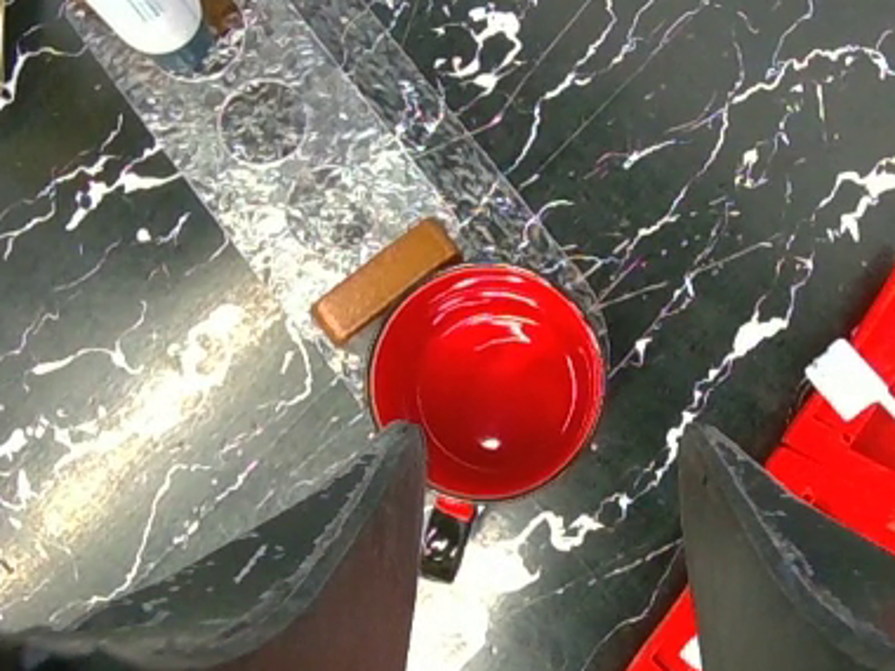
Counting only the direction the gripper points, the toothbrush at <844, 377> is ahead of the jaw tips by 146 mm.
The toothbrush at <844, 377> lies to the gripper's right.
